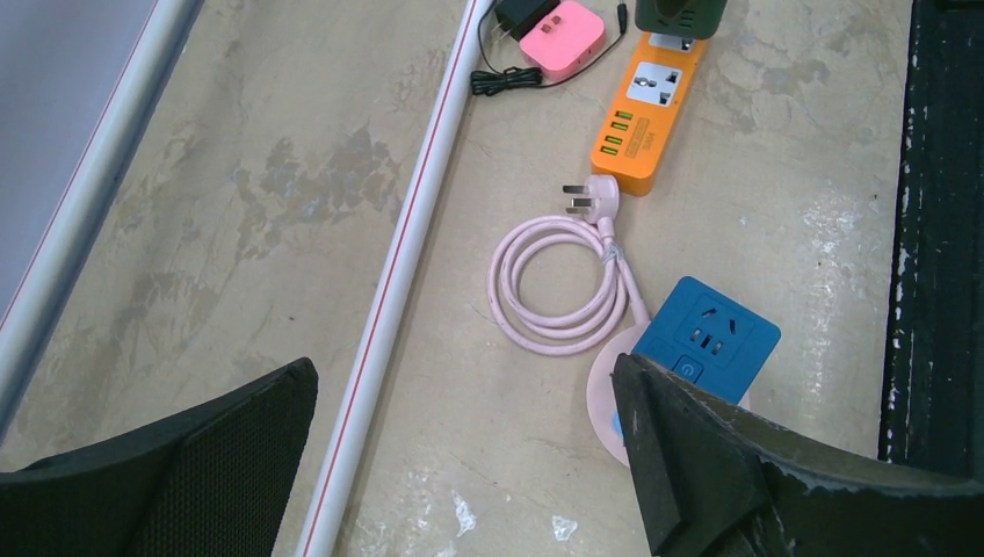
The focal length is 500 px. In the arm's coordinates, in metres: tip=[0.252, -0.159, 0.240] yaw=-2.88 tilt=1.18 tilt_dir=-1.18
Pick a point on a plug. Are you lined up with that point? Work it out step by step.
Plug: at (595, 202)
Where the gripper would land if lowered vertically: (573, 412)
Error right in the image ≈ 0.026 m
Error up in the image ≈ 0.145 m
Image right, in the arm's axes = (cos(yaw), sin(yaw)) = (cos(-2.88), sin(-2.88)) = (-0.966, -0.259)
Image up, in the arm's axes = (-sin(yaw), cos(yaw)) = (0.259, -0.966)
Move = error right × image right + error up × image up = 0.026 × (-0.966, -0.259) + 0.145 × (0.259, -0.966) = (0.012, -0.147) m
New position = tip + move = (0.252, -0.159) + (0.012, -0.147) = (0.264, -0.306) m
Distance to move = √(0.012² + (-0.147)²) = 0.147 m
Lined up (within 0.02 m)? 0.147 ≥ 0.02, so no
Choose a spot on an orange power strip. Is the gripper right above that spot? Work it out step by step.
Orange power strip: at (634, 138)
Where the gripper would land if lowered vertically: (573, 412)
Error right in the image ≈ 0.057 m
Error up in the image ≈ 0.194 m
Image right, in the arm's axes = (cos(yaw), sin(yaw)) = (cos(-2.88), sin(-2.88)) = (-0.966, -0.259)
Image up, in the arm's axes = (-sin(yaw), cos(yaw)) = (0.259, -0.966)
Move = error right × image right + error up × image up = 0.057 × (-0.966, -0.259) + 0.194 × (0.259, -0.966) = (-0.005, -0.202) m
New position = tip + move = (0.252, -0.159) + (-0.005, -0.202) = (0.247, -0.361) m
Distance to move = √((-0.005)² + (-0.202)²) = 0.202 m
Lined up (within 0.02 m)? 0.202 ≥ 0.02, so no
